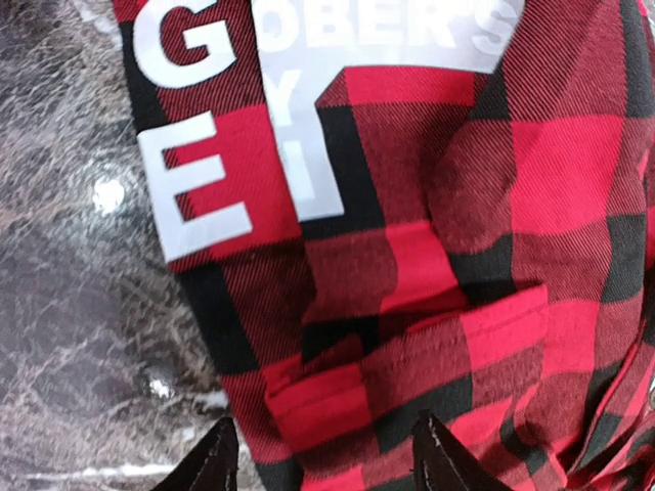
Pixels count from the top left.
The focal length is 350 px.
**Question:** I want to know how far the marble bench at x=73, y=307 is from the camera.
**Answer:** Maybe 0.092 meters.

**Question:** Find the distance between pixel x=564, y=257 and the camera.
**Answer:** I'd say 0.100 meters.

**Question:** Tell me the distance from the viewpoint to pixel x=148, y=265.
**Answer:** Depth: 0.096 meters.

**Question:** What is the depth value of pixel x=165, y=140?
**Answer:** The depth is 0.087 meters.

**Question:** What is the distance between the camera and pixel x=177, y=399?
**Answer:** Looks like 0.103 meters.

**Question:** Check whether pixel x=438, y=87 lies at a greater depth than pixel x=588, y=95. Return a boolean.
**Answer:** true

**Question:** Find the depth of pixel x=94, y=243.
**Answer:** Depth: 0.092 meters.

